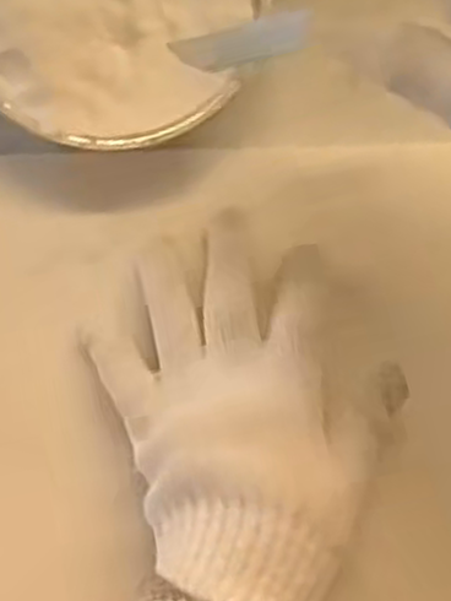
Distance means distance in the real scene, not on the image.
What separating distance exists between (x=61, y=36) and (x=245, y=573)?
24.4 cm

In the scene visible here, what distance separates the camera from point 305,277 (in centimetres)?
44.9

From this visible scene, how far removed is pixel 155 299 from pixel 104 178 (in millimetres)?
74

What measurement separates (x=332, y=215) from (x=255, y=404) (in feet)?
0.348

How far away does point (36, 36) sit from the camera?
43.1 cm

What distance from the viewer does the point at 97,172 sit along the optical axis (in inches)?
18.96

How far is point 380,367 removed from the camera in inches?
17.07

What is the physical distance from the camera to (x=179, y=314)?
0.443 metres

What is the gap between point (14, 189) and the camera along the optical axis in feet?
1.550

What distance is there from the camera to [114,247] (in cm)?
46.9

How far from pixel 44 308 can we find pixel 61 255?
0.087 ft

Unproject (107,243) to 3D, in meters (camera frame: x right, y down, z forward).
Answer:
(-0.058, -0.028, 0.470)

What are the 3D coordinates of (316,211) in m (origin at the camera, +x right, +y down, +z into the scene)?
(0.044, -0.043, 0.467)

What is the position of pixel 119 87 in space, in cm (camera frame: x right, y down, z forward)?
(-5.1, -10.3, 45.7)

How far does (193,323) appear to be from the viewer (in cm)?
44.1

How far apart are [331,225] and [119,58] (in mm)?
130

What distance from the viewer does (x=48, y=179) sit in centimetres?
47.7

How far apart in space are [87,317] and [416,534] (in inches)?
7.34
